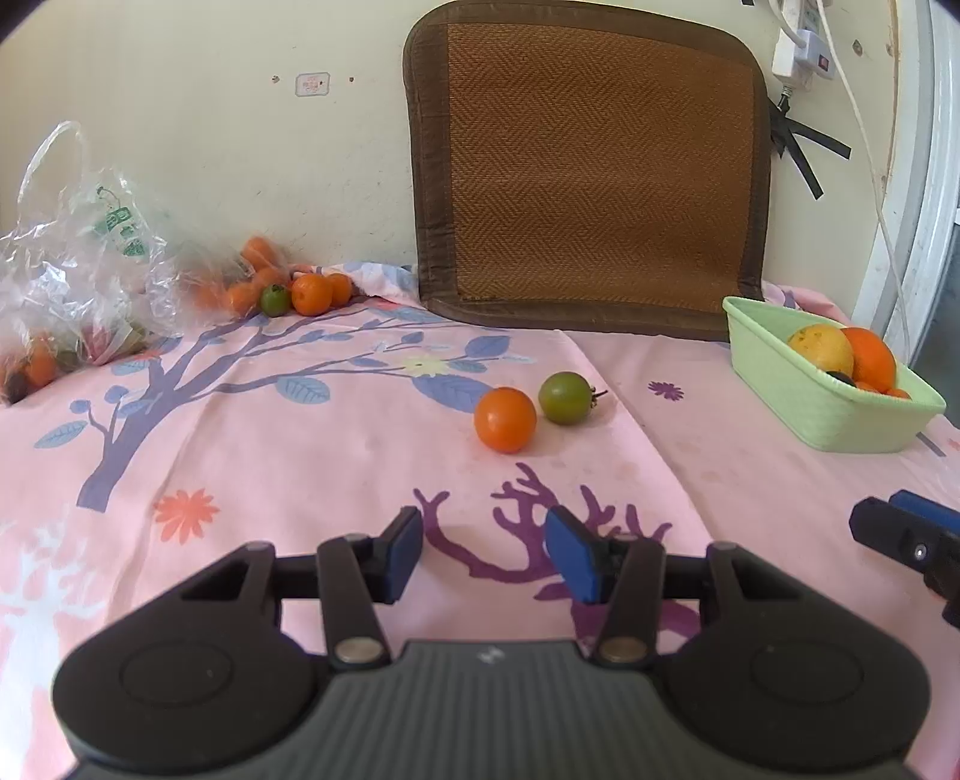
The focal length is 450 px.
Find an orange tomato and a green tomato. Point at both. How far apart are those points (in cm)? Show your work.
Orange tomato: at (504, 420), depth ≈ 20.7 cm
Green tomato: at (565, 398), depth ≈ 22.9 cm
Gap in the image plane ≈ 3.4 cm
Depth gap = 22.9 - 20.7 = 2.2 cm
Distance = sqrt(gap in the image plane^2 + depth gap^2) = sqrt(3.4^2 + 2.2^2) = 4.0 cm
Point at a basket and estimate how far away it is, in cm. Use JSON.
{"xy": [797, 408], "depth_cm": 24.3}
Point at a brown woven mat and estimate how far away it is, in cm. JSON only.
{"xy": [588, 167], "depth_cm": 37.6}
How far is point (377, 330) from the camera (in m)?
0.335
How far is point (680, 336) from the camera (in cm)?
39.2
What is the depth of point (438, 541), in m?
0.166
